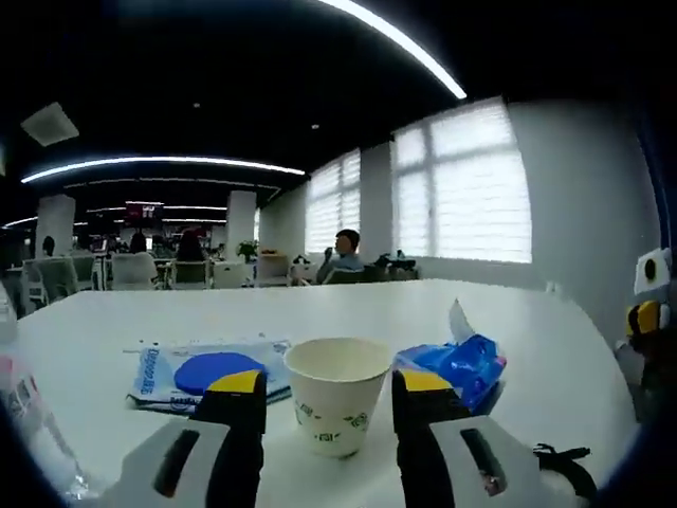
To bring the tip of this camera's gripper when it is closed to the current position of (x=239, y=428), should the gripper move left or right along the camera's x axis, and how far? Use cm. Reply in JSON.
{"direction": "left", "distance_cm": 3.1}

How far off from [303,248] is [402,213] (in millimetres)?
2780

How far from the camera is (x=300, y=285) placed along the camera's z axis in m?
2.71

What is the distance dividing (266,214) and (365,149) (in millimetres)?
3114

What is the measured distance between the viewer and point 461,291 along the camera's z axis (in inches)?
37.99

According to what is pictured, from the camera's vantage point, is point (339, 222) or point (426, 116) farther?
point (339, 222)

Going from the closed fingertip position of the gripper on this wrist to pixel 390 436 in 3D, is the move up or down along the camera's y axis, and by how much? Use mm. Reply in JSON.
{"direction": "down", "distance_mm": 97}

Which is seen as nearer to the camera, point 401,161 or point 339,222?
point 401,161

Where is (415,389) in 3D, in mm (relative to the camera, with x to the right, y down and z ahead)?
(35, 52, 82)

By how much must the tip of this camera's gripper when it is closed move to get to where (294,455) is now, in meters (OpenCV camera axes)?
(-0.028, 0.095, 0.005)

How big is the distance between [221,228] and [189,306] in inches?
204.52

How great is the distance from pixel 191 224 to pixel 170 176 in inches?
53.86

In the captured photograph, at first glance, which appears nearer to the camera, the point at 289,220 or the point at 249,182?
the point at 249,182

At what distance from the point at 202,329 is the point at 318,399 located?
1.198ft

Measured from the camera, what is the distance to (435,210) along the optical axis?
7.619 feet

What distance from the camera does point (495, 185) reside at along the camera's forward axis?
1.67 meters

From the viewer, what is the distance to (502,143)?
150.4 centimetres

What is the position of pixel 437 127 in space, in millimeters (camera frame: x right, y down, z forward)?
(1276, -1750, 2141)

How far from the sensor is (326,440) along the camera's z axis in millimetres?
126

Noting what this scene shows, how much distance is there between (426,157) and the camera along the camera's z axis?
2347 millimetres

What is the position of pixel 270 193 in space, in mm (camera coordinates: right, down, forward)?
(-1583, -1894, 5196)

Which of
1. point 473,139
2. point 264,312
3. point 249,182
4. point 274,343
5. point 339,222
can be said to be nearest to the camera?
point 274,343

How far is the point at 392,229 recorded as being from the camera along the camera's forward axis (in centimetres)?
285.7

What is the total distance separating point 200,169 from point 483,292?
5287 millimetres

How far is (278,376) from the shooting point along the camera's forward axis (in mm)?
234

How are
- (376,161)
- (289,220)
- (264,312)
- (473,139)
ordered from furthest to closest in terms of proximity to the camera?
(289,220) → (376,161) → (473,139) → (264,312)

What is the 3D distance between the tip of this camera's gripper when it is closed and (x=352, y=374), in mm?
56
